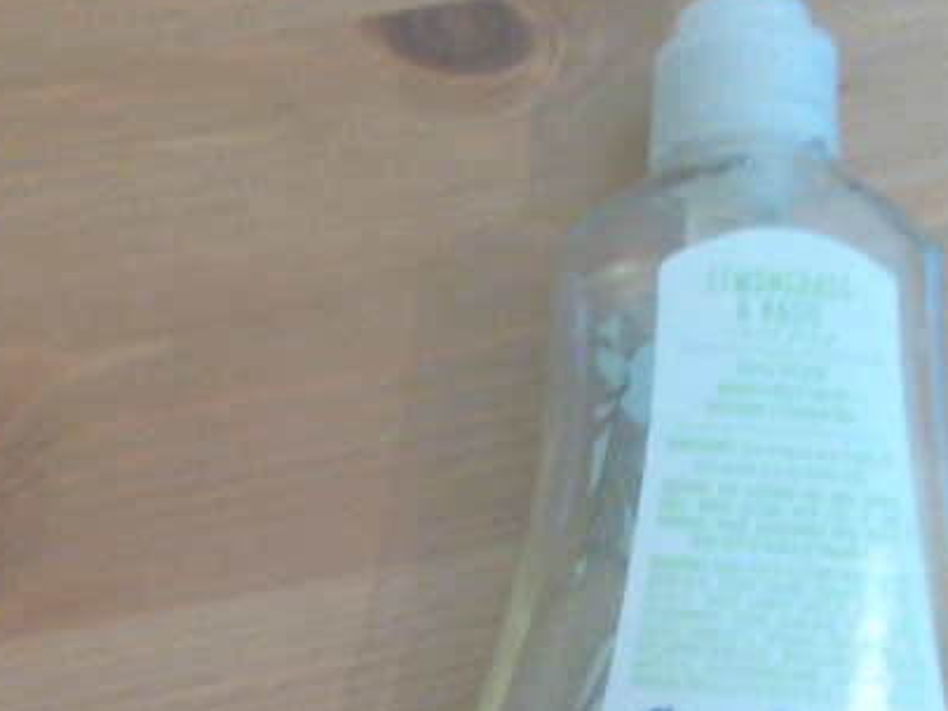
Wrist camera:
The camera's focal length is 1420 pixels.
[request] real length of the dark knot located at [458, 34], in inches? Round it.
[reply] 1 in.
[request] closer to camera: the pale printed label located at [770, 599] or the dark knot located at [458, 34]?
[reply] The pale printed label.
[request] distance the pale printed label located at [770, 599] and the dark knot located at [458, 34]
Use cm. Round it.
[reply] 11 cm.
